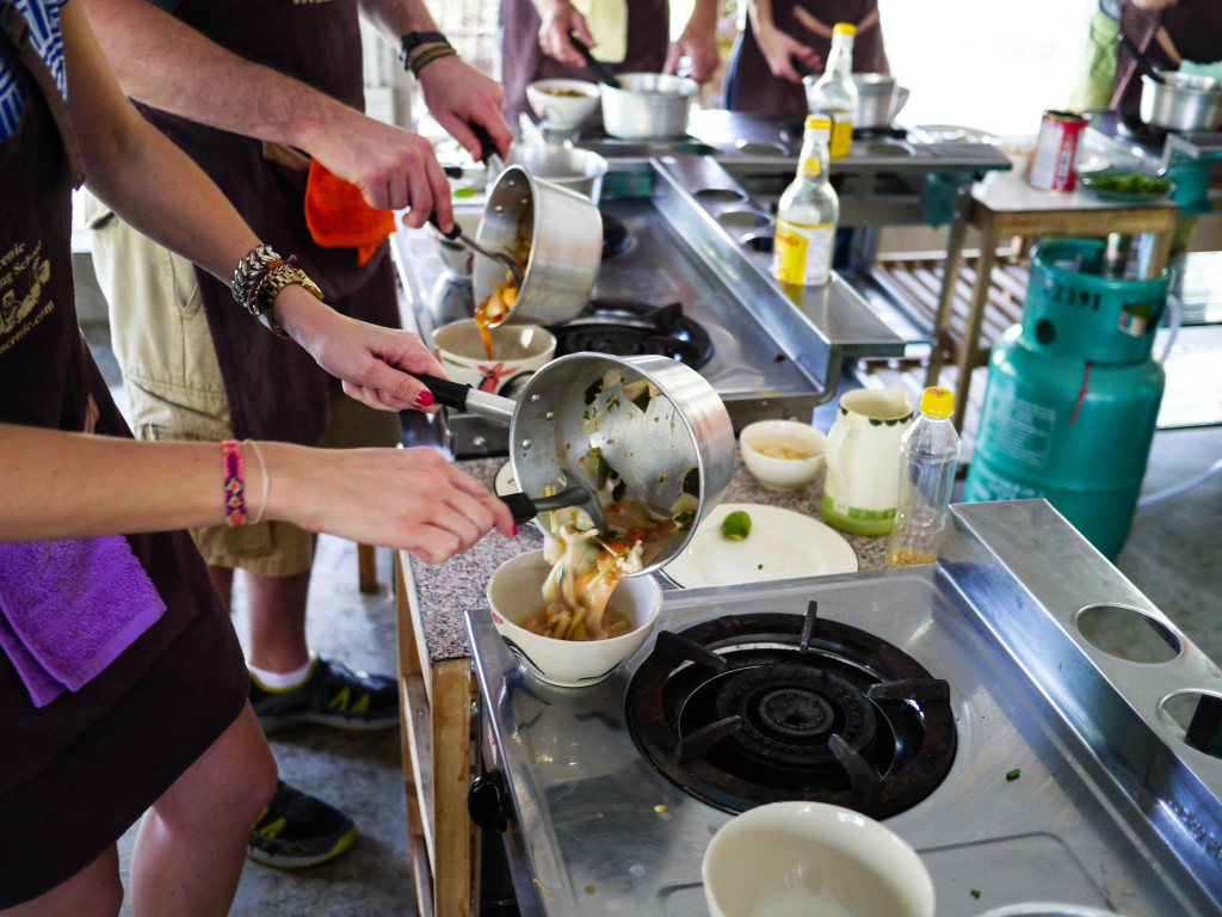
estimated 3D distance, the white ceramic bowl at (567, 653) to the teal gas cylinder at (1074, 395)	5ft
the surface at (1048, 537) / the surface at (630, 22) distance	8ft
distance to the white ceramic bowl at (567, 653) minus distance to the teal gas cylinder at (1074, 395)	-4ft
